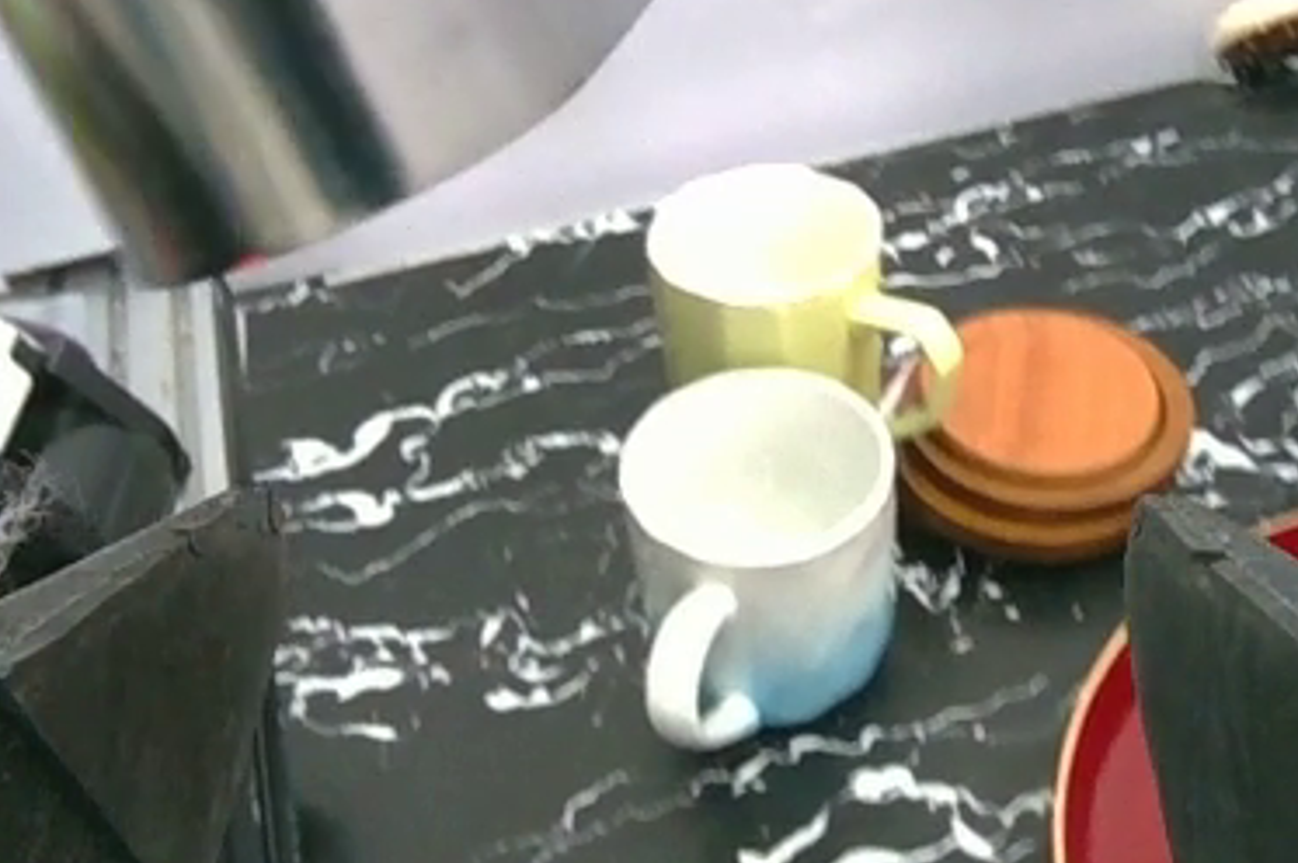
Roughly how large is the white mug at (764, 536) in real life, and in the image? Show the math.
Actual size: about 11.8 cm
Endpoints: (744, 369), (788, 725)
Size in pixels = sqrt((788 - 744)^2 + (725 - 369)^2) = 359 px
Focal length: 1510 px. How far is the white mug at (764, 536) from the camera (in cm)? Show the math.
Distance from the camera = focal length * actual size / size in pixels = 1510 * 11.8 / 359 = 49.6 cm
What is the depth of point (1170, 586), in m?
0.133
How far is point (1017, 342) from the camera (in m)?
0.588
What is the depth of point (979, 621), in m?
0.536
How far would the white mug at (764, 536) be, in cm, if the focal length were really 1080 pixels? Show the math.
Distance from the camera = focal length * actual size / size in pixels = 1080 * 11.8 / 359 = 35.5 cm
